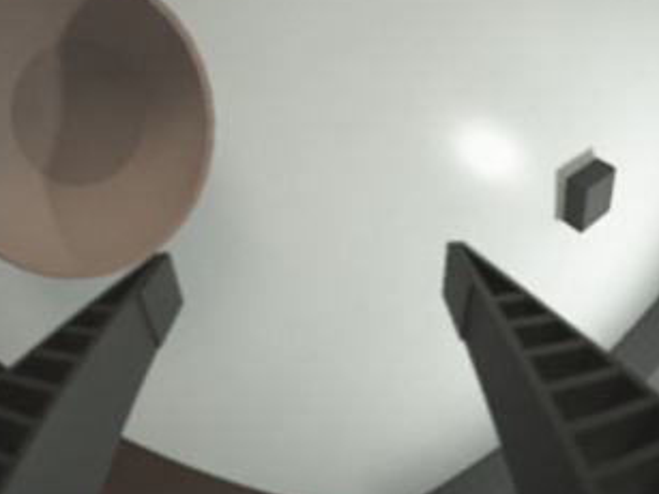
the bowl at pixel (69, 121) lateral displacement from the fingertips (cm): 12 left
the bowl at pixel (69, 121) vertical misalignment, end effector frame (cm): 3 up
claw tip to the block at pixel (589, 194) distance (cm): 30
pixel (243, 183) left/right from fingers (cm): 4 left
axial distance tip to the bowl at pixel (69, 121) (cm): 7
